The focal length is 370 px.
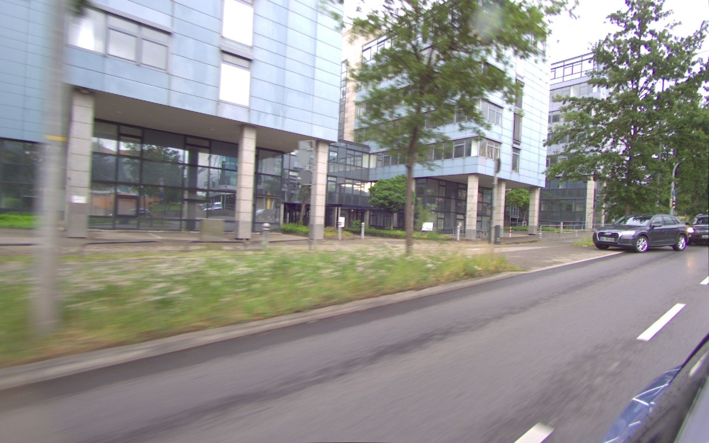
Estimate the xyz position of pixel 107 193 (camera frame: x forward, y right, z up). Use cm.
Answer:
(2141, -1416, 134)

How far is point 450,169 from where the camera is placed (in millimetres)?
35971

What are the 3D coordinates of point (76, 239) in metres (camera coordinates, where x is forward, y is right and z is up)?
(14.51, -10.80, -0.86)

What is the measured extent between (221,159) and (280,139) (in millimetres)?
4548

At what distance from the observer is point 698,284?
8082mm

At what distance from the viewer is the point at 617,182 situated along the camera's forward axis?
21428 millimetres

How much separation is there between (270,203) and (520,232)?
31562 mm

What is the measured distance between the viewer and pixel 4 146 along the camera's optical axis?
32261 mm

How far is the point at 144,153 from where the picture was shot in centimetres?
2239

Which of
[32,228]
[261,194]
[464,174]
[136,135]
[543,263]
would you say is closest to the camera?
[543,263]

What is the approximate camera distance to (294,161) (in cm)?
3902

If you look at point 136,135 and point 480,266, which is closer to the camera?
point 480,266

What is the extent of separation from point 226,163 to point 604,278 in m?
22.8

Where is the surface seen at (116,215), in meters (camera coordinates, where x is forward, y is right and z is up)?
(21.58, -13.73, 0.08)

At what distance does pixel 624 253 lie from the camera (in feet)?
48.6

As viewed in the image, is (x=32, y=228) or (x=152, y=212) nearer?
(x=32, y=228)

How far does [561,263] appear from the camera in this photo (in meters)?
11.3

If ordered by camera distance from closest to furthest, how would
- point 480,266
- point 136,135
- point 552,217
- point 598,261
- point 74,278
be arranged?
point 74,278 → point 480,266 → point 598,261 → point 136,135 → point 552,217

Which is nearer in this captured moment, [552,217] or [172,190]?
[172,190]

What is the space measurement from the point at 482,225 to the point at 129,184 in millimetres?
37892

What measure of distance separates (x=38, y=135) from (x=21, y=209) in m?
5.88

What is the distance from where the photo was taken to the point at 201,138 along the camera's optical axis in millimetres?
24467

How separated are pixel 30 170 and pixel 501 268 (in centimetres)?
3674
